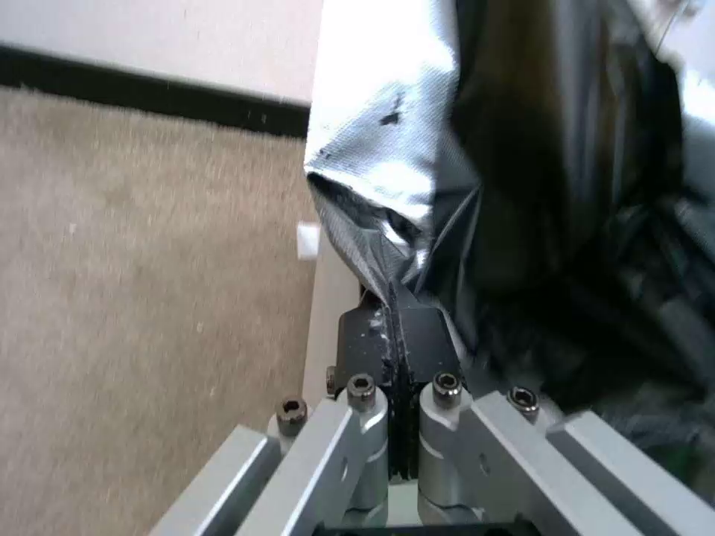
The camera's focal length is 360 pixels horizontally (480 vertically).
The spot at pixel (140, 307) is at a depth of 16.5in.
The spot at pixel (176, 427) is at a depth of 14.4in.
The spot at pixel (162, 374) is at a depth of 15.3in.
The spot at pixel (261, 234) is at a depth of 20.3in.
